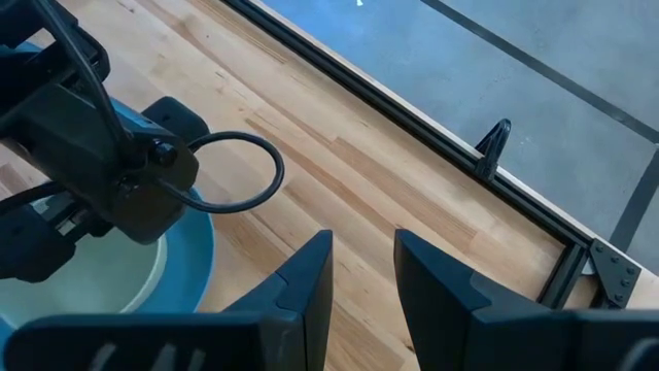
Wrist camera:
The segment joining the surface at (359, 232) and the surface at (249, 281) has a length of 148 mm.
The estimated depth of the surface at (249, 281) from the camera is 398 mm.
The surface at (152, 174) appears at a camera distance of 190 mm.
